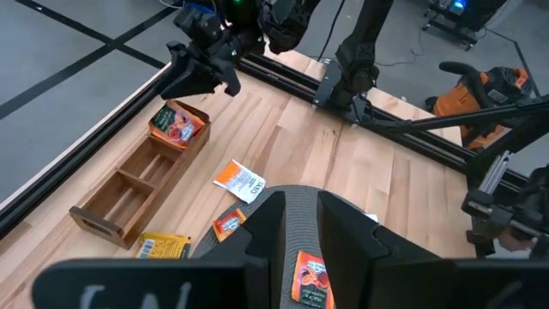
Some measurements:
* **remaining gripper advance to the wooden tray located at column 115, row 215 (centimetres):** 25.8
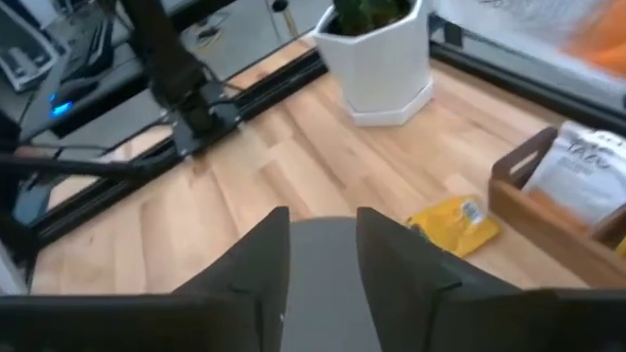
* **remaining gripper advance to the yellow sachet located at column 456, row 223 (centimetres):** 20.7
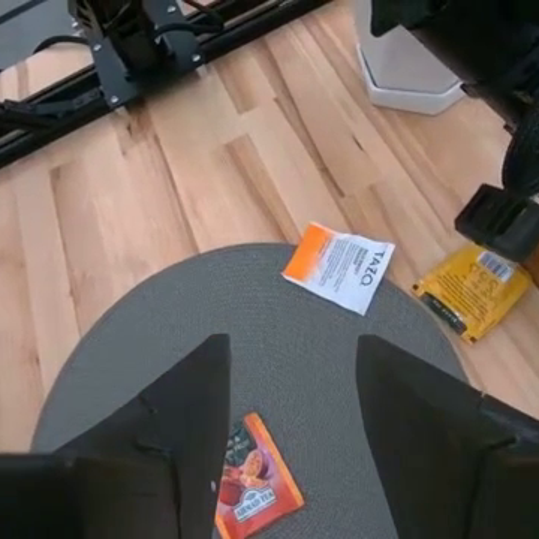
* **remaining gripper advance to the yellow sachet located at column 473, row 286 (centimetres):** 25.5
